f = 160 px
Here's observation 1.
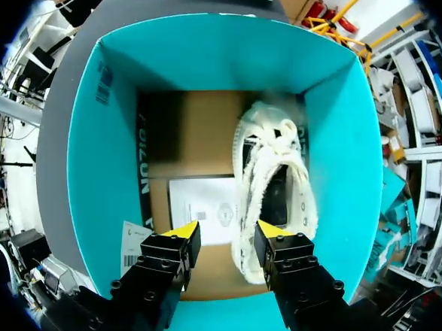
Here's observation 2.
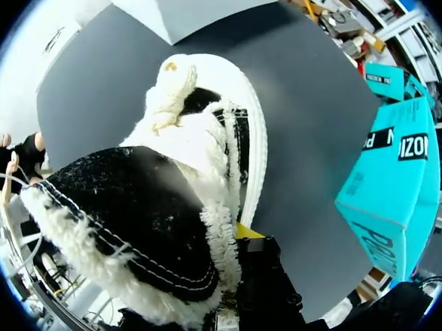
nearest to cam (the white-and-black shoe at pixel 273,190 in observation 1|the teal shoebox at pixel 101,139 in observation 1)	the teal shoebox
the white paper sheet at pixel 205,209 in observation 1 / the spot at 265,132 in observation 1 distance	14.3 cm
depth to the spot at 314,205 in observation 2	22.6 cm
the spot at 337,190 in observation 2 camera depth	22.7 cm
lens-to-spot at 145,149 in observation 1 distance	22.6 cm
